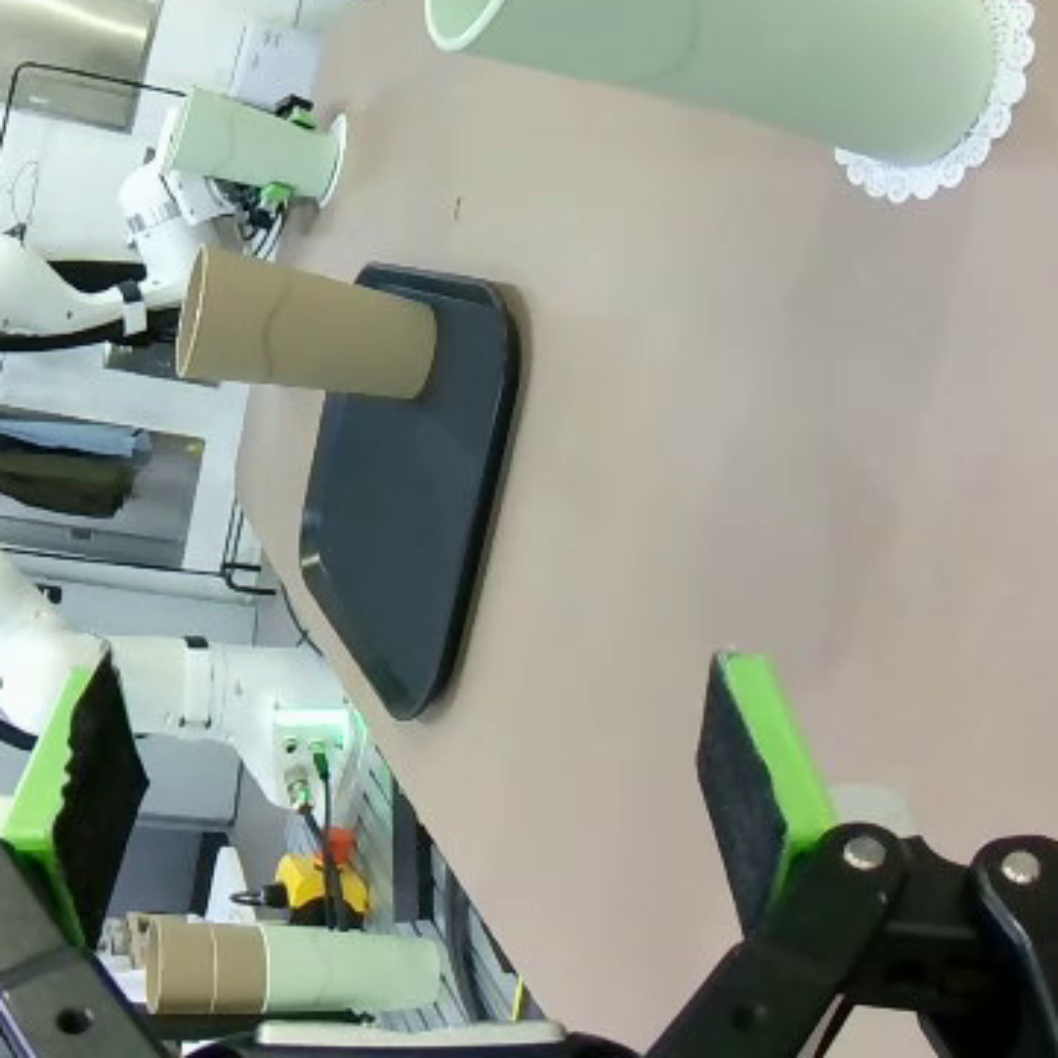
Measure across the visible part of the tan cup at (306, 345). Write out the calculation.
Real size ≈ 6.8 cm
Edge pixels: (301, 385), (316, 278)
Size in the image = sqrt((316 - 301)^2 + (385 - 278)^2) = 108 px
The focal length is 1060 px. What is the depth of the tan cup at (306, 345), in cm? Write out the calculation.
Depth = focal length * real size / size in the image = 1060 * 6.8 / 108 = 66.7 cm
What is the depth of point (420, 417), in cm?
68.9
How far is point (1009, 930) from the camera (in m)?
0.082
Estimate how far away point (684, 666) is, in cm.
38.7
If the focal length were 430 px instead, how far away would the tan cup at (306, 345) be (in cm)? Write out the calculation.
Depth = focal length * real size / size in the image = 430 * 6.8 / 108 = 27.1 cm
